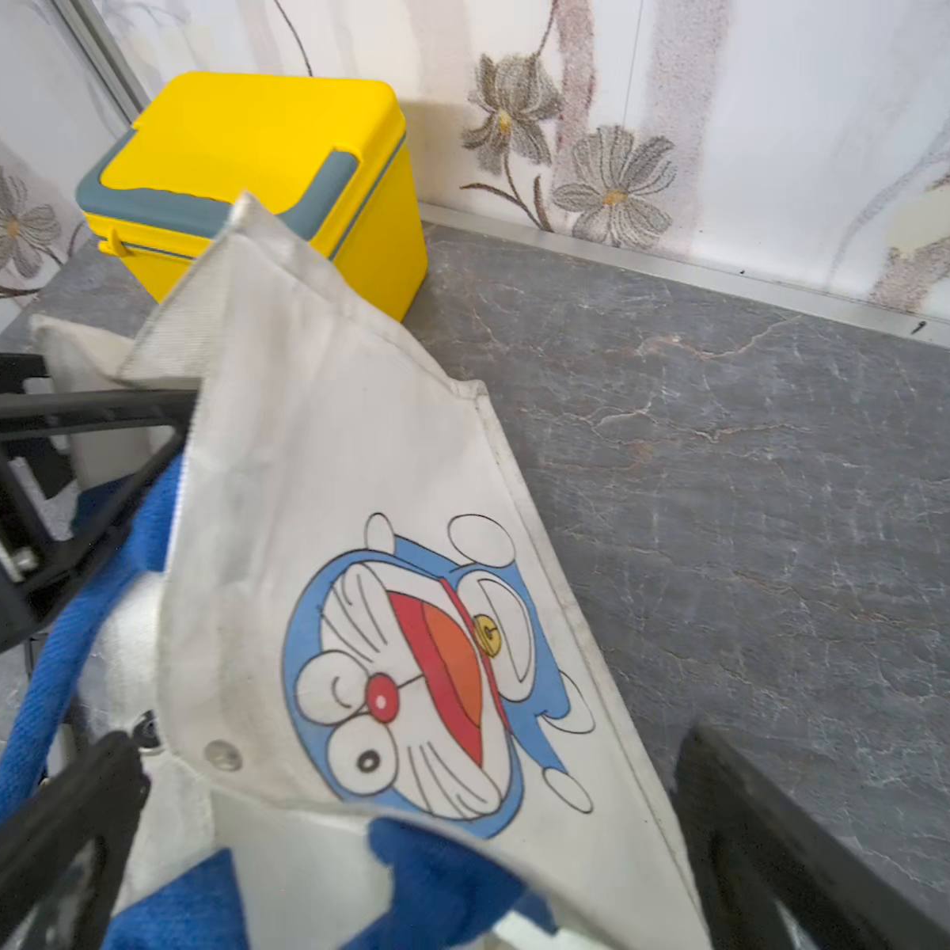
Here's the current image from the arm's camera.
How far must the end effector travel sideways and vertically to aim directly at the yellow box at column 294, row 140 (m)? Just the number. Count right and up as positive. -0.071, +0.108
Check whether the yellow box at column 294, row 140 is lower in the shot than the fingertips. No
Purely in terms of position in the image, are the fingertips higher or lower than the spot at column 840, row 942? Higher
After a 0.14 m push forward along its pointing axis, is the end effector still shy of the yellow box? Yes
